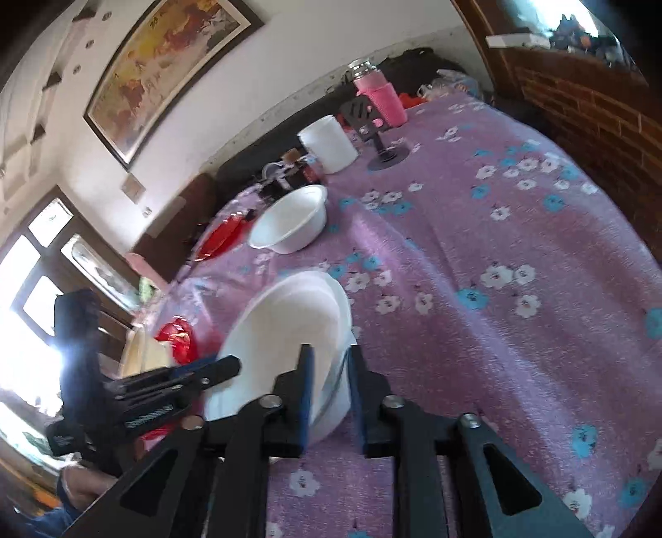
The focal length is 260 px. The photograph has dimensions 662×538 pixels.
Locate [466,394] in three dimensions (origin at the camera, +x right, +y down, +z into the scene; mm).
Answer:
(87, 68, 132)

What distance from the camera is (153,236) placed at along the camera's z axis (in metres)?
1.343

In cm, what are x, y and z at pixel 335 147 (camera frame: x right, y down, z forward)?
(1.7, -27.3, 44.9)

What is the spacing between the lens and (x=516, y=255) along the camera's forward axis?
0.549ft

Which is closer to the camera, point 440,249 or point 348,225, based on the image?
point 440,249

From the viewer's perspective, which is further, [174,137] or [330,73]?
[174,137]

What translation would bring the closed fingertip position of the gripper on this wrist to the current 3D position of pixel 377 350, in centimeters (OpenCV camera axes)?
(3.9, 1.4, 6.5)

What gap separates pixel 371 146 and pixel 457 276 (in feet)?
1.364

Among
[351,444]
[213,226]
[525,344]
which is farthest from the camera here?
[213,226]

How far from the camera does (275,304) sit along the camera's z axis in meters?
0.189

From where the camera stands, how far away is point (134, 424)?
0.330 feet

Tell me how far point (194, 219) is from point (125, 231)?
1.807 metres

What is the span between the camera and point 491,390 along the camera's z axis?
12.2 centimetres

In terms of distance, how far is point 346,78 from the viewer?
1223 mm

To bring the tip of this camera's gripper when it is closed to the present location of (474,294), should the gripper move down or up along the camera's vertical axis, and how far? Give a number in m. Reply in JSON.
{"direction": "up", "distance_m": 0.029}

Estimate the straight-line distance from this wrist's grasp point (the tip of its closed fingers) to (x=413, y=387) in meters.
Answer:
0.072

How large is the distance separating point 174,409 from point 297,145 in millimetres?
1653

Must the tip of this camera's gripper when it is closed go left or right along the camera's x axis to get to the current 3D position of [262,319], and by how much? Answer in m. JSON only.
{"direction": "left", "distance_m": 0.051}

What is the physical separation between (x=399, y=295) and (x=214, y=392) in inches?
7.23

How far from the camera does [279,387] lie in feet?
0.291

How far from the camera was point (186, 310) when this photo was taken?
47.7 centimetres

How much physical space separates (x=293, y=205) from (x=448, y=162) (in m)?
0.249

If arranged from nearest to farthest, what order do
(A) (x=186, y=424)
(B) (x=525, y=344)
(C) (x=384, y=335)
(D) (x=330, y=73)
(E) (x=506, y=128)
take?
(A) (x=186, y=424), (B) (x=525, y=344), (C) (x=384, y=335), (E) (x=506, y=128), (D) (x=330, y=73)

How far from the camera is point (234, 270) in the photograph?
1.459 ft

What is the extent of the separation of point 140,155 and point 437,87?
8.191 ft

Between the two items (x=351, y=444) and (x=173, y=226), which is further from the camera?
(x=173, y=226)

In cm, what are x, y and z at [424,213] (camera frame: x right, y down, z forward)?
(11.0, -8.2, 26.4)
